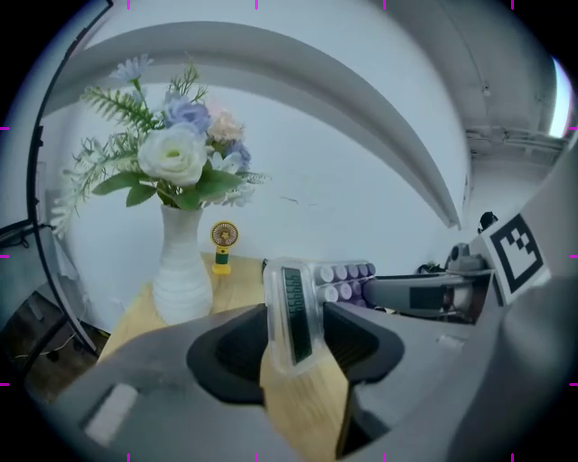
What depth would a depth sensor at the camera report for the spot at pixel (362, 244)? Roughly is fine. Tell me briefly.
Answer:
Roughly 681 mm from the viewpoint.
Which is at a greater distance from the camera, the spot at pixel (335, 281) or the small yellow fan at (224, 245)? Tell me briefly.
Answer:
The small yellow fan at (224, 245) is the farther one.
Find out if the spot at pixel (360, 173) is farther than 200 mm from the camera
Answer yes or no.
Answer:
yes
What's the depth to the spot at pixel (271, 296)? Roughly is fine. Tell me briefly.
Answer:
Around 99 mm.
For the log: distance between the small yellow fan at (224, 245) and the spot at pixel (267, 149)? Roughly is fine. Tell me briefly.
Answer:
Estimated: 336 mm.
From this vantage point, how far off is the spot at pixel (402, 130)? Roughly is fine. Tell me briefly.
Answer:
Close to 446 mm.
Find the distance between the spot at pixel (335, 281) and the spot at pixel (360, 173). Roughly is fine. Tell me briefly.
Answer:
I'd say 598 mm.
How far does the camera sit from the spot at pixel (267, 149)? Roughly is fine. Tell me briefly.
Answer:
Approximately 408 mm.
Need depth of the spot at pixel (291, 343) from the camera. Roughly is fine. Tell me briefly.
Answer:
Approximately 88 mm.
